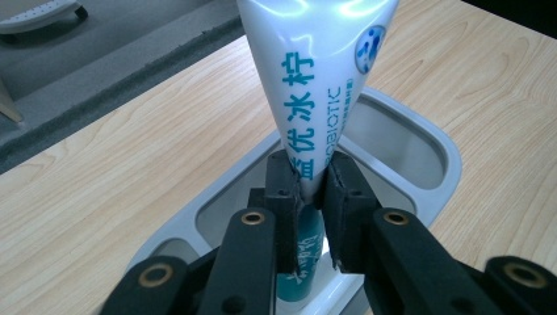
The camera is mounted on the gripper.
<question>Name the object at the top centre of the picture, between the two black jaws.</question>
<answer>a white toothpaste tube</answer>
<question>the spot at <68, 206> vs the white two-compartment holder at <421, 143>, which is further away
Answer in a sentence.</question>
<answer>The spot at <68, 206> lies farther out.</answer>
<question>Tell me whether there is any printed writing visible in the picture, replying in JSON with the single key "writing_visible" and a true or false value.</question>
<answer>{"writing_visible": true}</answer>
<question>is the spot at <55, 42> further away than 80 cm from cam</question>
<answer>Yep</answer>
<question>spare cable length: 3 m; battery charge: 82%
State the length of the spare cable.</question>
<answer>3 m</answer>
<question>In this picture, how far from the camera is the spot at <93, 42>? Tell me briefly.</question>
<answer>Roughly 136.3 cm from the viewpoint.</answer>
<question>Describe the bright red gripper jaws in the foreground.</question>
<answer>The gripper jaws are black, not red, and have brass-coloured round fittings.</answer>
